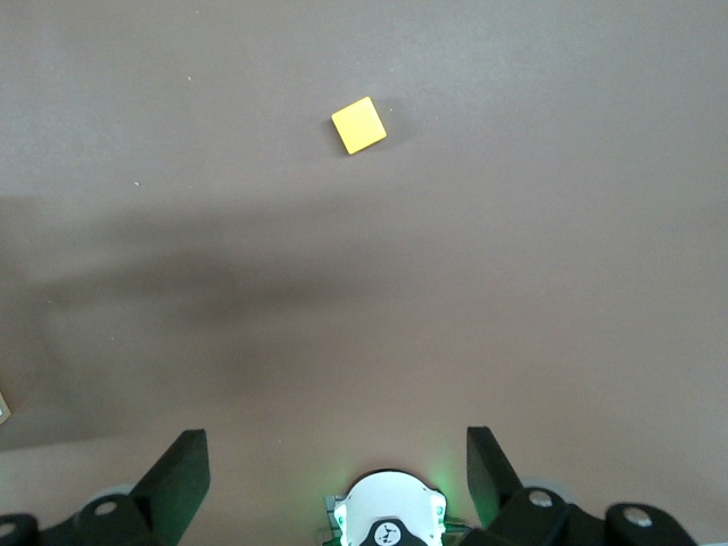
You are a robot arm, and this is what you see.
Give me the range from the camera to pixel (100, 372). around 672 millimeters
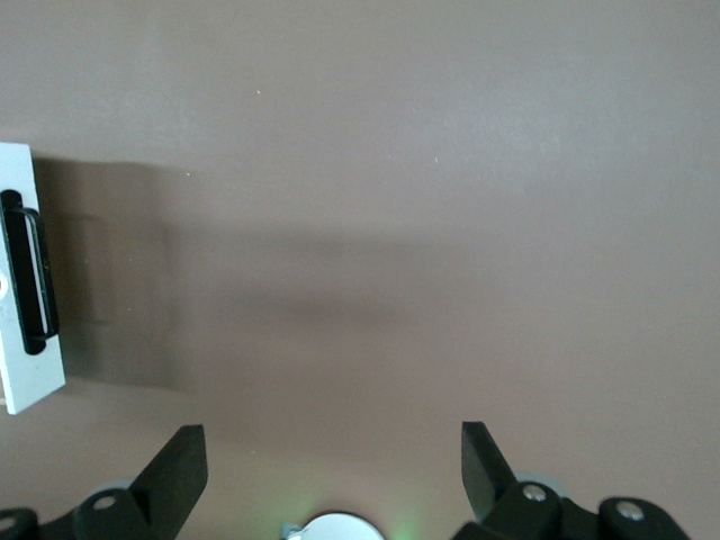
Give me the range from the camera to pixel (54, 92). around 628 millimeters
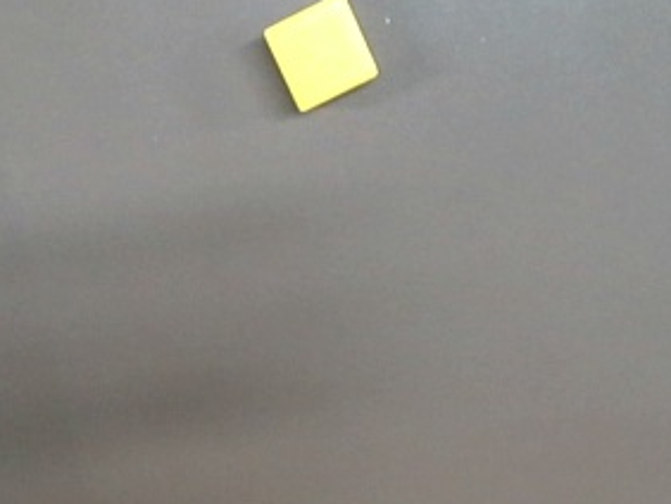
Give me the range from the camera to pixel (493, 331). around 613 millimeters
